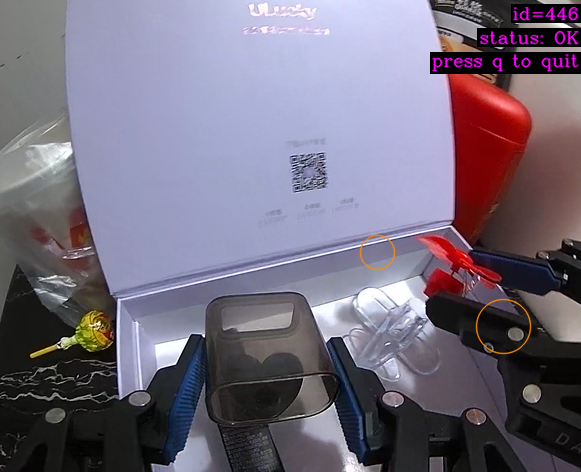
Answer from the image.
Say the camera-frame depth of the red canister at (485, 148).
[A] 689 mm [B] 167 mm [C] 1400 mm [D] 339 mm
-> [B]
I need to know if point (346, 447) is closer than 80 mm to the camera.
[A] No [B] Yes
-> [A]
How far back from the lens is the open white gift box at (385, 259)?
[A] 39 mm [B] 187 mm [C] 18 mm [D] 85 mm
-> [B]
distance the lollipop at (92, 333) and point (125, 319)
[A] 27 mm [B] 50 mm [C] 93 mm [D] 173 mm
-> [B]
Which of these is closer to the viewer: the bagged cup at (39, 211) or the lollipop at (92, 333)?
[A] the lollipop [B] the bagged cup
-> [B]
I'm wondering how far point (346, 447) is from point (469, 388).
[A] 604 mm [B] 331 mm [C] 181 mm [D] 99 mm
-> [D]
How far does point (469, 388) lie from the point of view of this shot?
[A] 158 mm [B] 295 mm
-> [A]
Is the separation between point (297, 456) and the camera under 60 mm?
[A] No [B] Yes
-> [A]
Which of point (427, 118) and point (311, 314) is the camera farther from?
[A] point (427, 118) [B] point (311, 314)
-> [A]
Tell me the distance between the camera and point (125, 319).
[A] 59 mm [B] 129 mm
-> [B]
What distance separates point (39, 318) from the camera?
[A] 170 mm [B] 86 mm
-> [A]
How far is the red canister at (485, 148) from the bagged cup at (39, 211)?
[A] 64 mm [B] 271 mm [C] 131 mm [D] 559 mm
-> [B]
